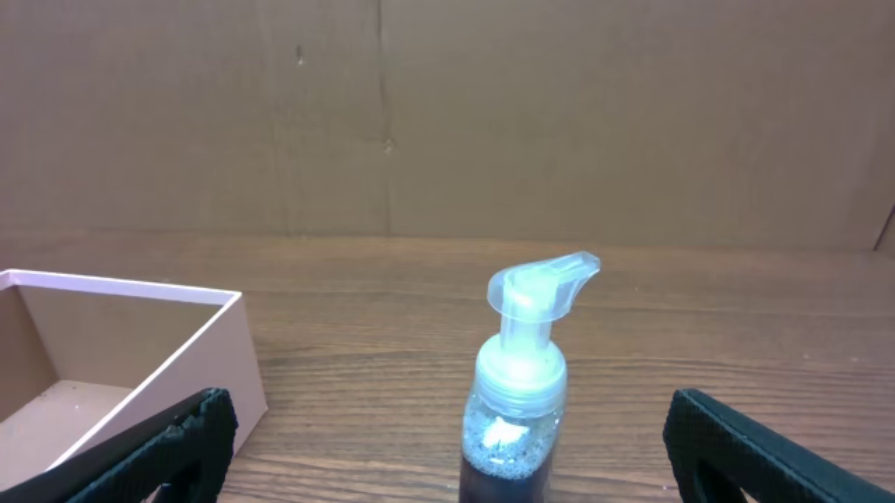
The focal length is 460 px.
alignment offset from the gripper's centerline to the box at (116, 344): Left by 25.2 centimeters / down by 13.8 centimeters.
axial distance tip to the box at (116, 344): 21.0 centimeters.
